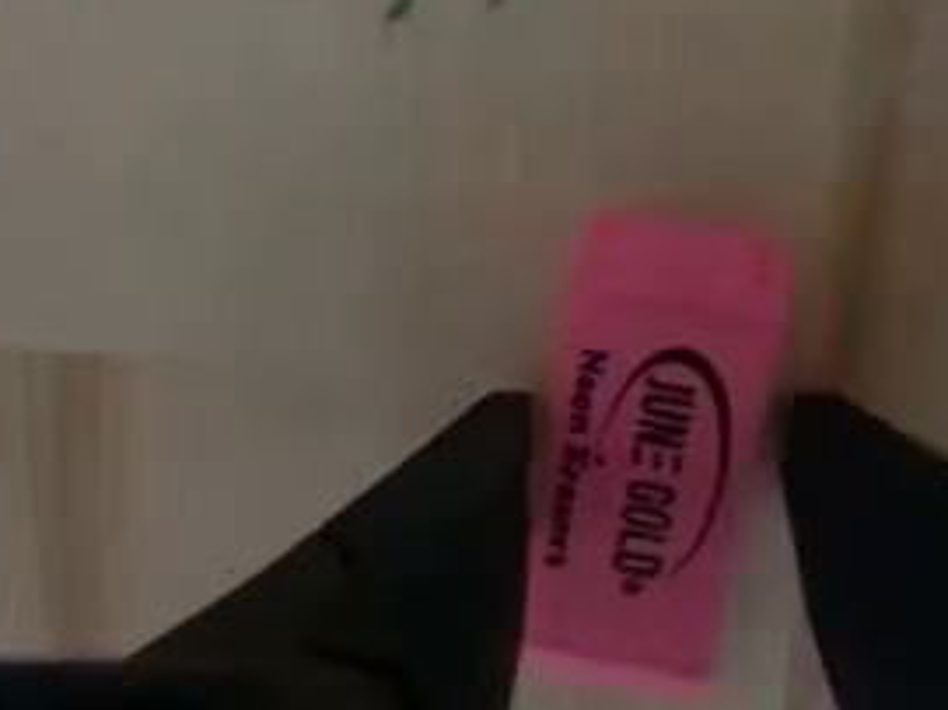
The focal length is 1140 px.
Input: What's the biggest dimension of the pink eraser (m)? Just the number.
Output: 0.044
Input: How wide is the pink eraser, for grasping purposes (m)? Just the number.
Output: 0.018
